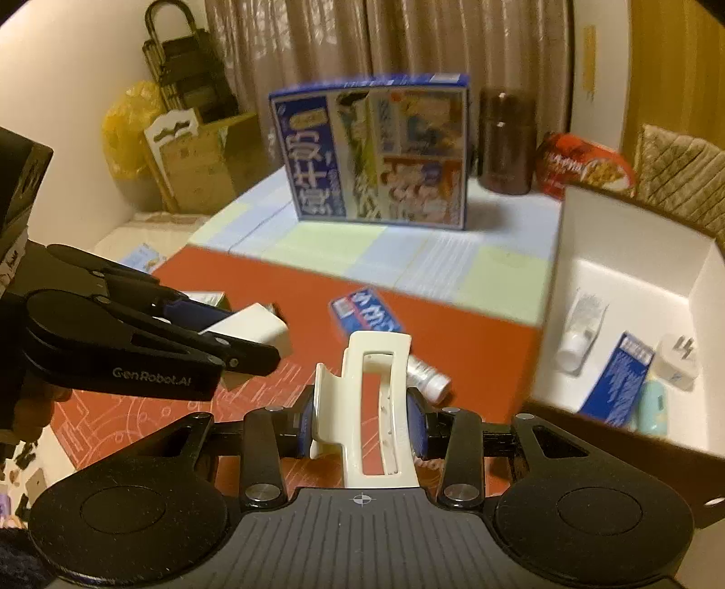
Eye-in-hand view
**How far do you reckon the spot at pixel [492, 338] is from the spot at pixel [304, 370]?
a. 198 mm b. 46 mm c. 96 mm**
a

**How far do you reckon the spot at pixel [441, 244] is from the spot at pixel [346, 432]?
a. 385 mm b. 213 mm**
a

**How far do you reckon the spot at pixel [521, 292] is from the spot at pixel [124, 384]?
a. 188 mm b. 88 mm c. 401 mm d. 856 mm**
c

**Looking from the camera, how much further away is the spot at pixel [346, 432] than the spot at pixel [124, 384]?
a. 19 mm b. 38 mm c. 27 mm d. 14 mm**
b

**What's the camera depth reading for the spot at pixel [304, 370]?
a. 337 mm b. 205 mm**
a

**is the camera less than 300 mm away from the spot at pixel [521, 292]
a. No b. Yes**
a

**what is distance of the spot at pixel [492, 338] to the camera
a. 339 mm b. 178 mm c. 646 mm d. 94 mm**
a

